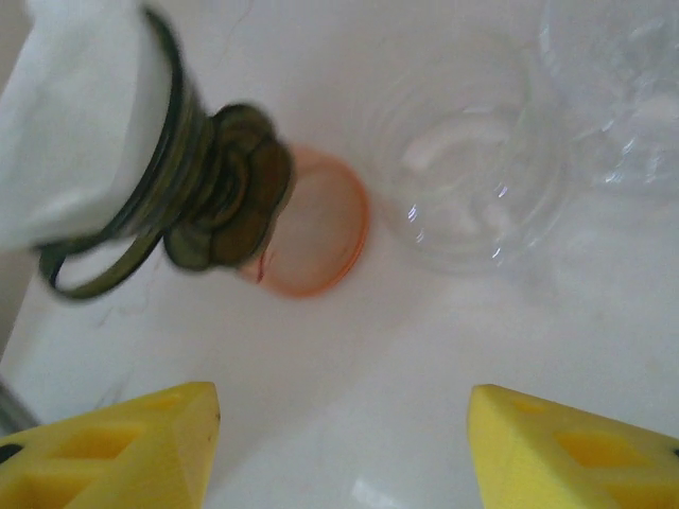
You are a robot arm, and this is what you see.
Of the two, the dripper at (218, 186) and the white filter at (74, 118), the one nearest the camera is the white filter.
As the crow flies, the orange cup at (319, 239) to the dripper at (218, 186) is 10.0 cm.
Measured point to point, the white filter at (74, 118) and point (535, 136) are 22.9 cm apart.
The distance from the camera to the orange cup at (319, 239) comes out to 29.6 cm.
